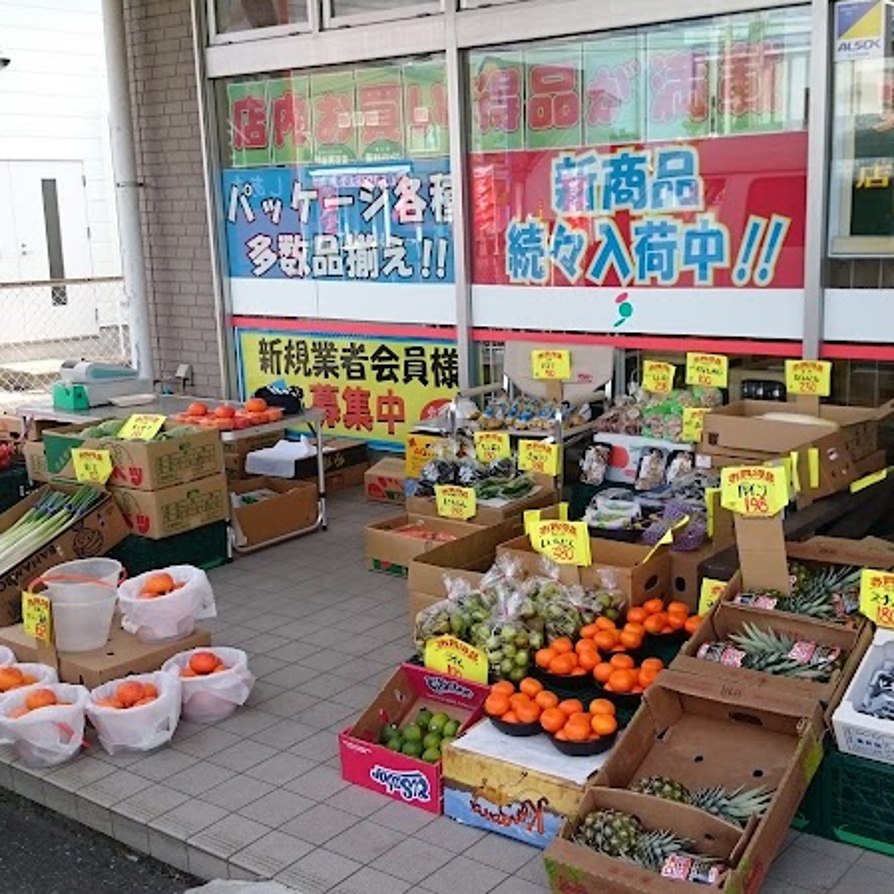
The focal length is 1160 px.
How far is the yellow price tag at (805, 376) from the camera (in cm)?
680.5
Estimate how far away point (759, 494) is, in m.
4.664
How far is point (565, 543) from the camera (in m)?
5.438
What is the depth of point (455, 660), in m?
4.727
